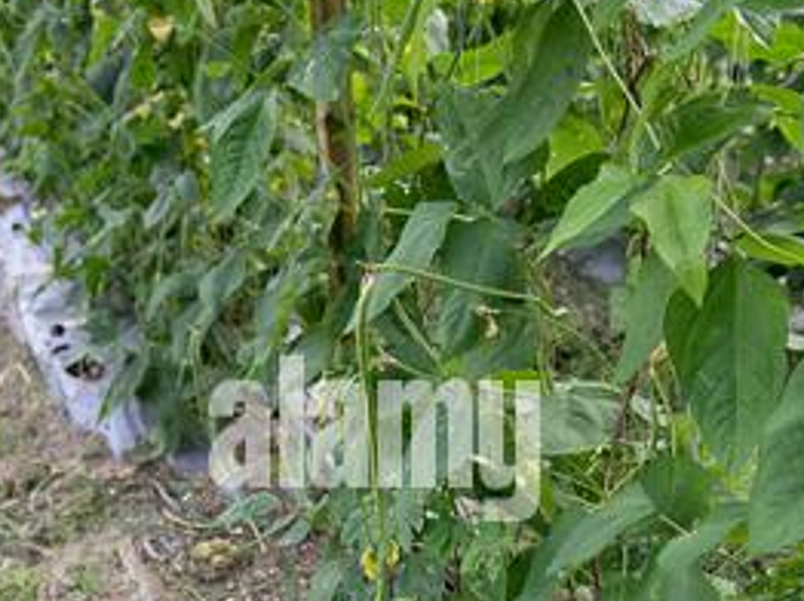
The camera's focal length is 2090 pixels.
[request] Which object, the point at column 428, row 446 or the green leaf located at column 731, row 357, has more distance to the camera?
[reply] The point at column 428, row 446.
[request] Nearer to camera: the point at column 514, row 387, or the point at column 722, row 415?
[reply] the point at column 722, row 415
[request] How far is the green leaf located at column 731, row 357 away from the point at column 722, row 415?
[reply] ~0.04m
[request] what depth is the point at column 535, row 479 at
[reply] 1.60m.
